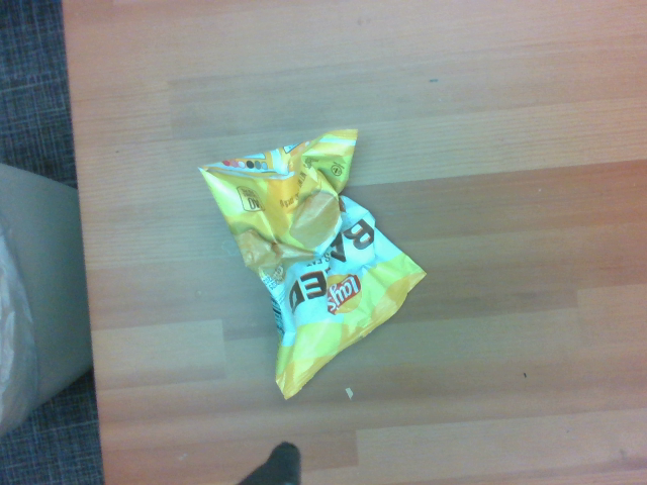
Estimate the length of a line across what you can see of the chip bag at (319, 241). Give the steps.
Actual size ≈ 13.2 cm
Edges: (286, 146), (355, 340)
Size in pixels = sqrt((355 - 286)^2 + (340 - 146)^2) = 206 px
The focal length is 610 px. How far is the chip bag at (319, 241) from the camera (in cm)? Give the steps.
Distance from the camera = focal length * actual size / size in pixels = 610 * 13.2 / 206 = 39.1 cm
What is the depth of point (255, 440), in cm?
42.0
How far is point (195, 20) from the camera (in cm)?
41.5
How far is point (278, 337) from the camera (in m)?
0.42
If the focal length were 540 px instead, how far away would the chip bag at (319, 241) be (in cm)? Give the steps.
Distance from the camera = focal length * actual size / size in pixels = 540 * 13.2 / 206 = 34.6 cm
